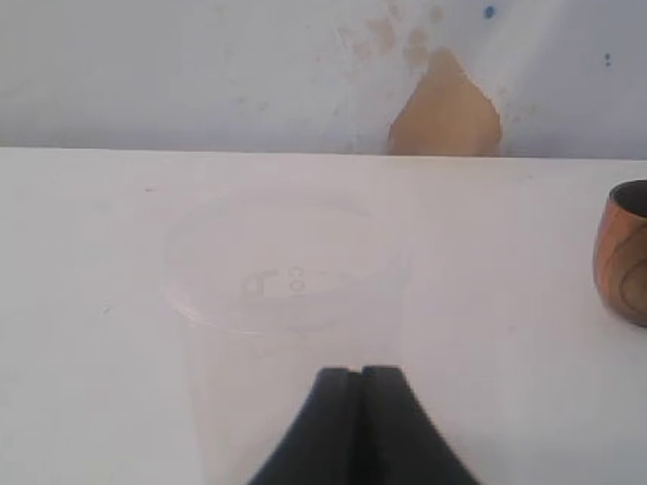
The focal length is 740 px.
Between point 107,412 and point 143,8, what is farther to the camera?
point 143,8

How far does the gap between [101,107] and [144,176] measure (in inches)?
5.24

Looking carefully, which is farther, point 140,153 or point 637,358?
point 140,153

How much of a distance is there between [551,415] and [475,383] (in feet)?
0.150

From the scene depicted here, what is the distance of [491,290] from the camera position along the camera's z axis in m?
0.519

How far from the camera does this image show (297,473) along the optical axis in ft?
0.277

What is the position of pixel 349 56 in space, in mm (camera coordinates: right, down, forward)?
(26, -191, 750)

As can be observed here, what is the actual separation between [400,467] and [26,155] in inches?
30.31

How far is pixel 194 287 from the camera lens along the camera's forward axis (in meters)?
0.276

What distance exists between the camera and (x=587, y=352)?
45.1 centimetres

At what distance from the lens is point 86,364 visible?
17.89 inches

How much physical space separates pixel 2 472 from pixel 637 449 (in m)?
0.317

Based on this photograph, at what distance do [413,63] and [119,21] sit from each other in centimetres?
30.1

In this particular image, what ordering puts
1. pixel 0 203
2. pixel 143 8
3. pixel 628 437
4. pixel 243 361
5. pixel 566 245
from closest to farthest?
pixel 243 361
pixel 628 437
pixel 566 245
pixel 0 203
pixel 143 8

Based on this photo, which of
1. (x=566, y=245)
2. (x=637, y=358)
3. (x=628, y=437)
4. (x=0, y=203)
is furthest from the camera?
(x=0, y=203)

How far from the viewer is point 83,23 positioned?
0.753 m

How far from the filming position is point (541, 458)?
375 millimetres

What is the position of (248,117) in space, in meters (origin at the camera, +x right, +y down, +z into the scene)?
(-0.081, -0.134, 0.792)

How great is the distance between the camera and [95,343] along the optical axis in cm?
47.3

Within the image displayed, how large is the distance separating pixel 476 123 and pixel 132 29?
14.46 inches

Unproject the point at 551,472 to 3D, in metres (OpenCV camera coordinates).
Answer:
(0.112, 0.112, 0.366)

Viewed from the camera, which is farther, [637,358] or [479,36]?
[479,36]

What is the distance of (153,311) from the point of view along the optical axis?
1.651ft
